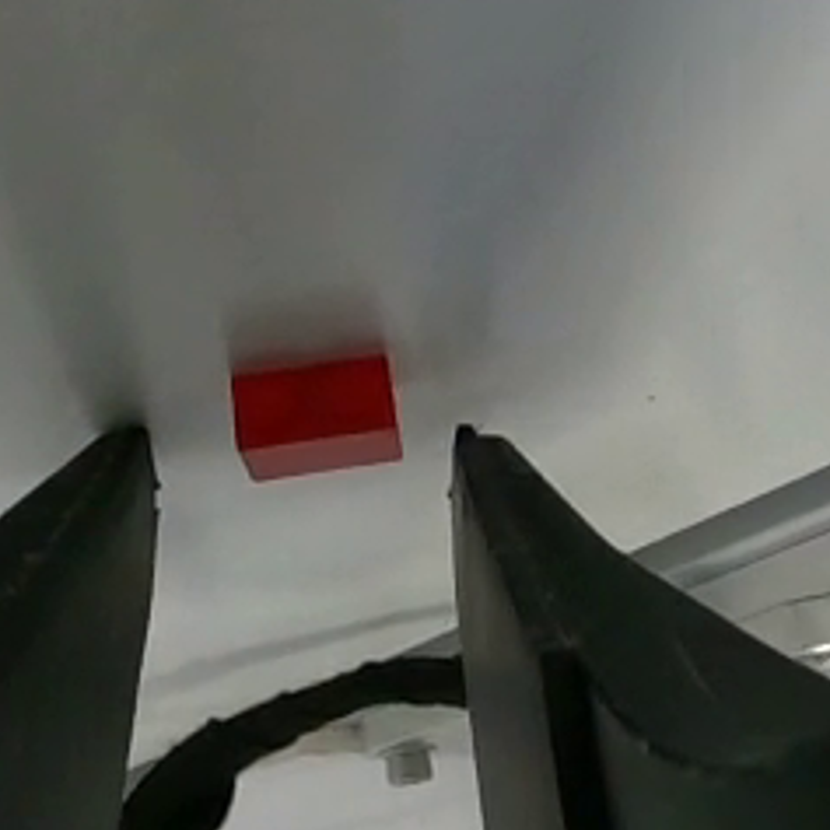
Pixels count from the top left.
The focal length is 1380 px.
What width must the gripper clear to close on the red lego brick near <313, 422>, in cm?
1.6 centimetres
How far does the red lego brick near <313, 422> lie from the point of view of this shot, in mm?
133 millimetres
